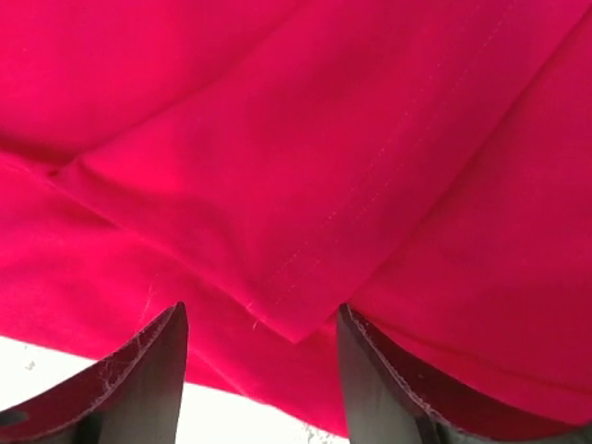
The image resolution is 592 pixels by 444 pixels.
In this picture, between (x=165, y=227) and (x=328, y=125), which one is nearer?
(x=328, y=125)

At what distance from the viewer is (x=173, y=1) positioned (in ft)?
0.566

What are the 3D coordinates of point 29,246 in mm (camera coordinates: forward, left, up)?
(219, 118, -11)

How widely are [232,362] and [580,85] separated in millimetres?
146

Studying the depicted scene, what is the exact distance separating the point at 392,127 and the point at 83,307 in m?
0.150

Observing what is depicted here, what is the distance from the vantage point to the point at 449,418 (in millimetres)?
71

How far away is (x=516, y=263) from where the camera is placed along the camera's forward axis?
15.8 centimetres

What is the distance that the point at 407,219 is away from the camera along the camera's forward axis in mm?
166

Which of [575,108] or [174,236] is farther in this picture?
[174,236]

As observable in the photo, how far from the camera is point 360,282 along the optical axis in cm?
17.4

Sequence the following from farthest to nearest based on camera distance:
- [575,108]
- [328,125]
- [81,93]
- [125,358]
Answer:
1. [81,93]
2. [328,125]
3. [575,108]
4. [125,358]

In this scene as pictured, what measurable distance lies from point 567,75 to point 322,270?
0.092m

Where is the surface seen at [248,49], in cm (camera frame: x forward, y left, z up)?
(16.9, 1.6, 5.6)

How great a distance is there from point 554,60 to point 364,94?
5.2 centimetres

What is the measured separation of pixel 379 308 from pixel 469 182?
5.1 centimetres

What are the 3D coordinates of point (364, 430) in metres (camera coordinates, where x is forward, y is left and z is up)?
(0.107, -0.014, -0.044)

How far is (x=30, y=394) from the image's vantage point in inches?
10.02

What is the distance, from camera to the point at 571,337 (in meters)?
0.154

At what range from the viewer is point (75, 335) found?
0.223 m

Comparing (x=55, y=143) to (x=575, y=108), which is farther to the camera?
(x=55, y=143)

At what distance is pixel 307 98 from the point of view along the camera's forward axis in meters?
0.166

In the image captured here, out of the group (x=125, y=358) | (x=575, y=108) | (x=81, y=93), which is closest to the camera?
(x=125, y=358)

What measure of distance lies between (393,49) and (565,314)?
9.4cm
